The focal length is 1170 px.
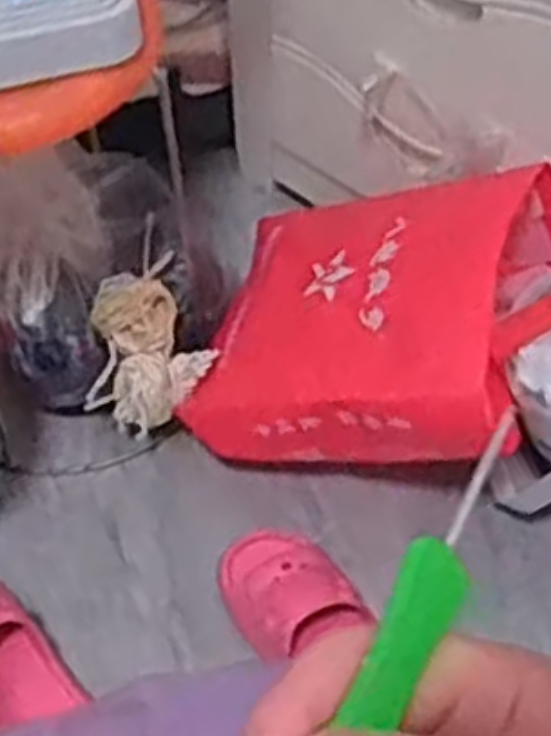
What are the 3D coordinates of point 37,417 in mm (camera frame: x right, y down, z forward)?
(-251, 54, 1241)

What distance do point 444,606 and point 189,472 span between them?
101.9 centimetres

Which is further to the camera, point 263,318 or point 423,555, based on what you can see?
point 263,318

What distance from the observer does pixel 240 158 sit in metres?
1.485

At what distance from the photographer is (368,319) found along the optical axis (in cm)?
108.3

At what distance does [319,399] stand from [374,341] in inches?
2.87

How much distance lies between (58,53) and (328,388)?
365 mm

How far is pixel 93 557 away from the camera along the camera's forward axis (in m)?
1.169

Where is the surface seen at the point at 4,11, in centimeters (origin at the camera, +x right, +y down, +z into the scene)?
(-20.5, -26.7, 93.5)

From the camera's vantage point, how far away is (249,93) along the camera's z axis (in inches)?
55.88

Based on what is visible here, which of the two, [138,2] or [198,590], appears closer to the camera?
[138,2]

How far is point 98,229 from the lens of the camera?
1.287m

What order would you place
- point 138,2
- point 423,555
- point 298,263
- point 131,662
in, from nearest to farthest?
point 423,555 < point 138,2 < point 131,662 < point 298,263

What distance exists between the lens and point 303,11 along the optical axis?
127.8cm

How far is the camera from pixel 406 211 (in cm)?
114.0

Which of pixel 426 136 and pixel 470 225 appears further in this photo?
pixel 426 136

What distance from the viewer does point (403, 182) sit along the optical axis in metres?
1.294

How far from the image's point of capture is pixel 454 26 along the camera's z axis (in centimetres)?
112.0

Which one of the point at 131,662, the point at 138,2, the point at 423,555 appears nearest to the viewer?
the point at 423,555

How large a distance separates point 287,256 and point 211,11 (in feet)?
1.151

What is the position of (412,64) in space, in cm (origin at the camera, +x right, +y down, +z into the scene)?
(13.5, -29.5, 119.2)

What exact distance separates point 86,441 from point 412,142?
1.516 ft

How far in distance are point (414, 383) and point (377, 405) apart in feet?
0.128
